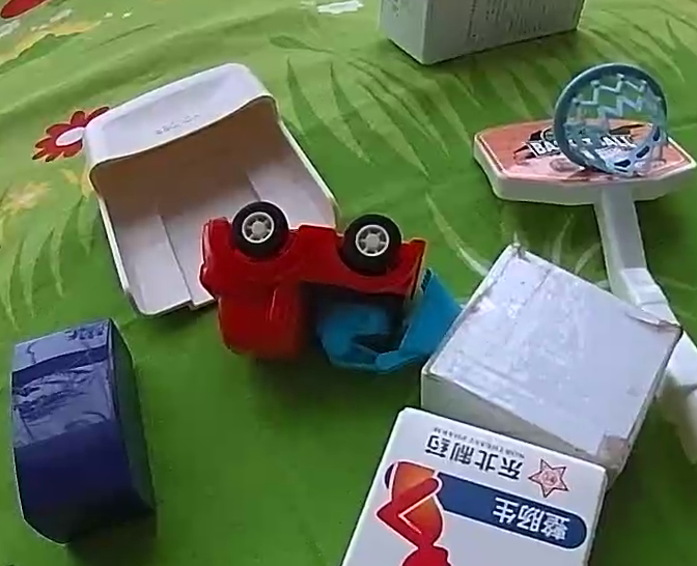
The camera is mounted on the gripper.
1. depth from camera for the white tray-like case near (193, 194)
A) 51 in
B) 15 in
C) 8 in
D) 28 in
C)
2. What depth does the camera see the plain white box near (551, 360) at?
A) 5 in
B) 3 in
A)
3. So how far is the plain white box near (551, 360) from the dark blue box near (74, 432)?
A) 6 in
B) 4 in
B)
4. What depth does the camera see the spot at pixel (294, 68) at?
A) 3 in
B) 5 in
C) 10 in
C)
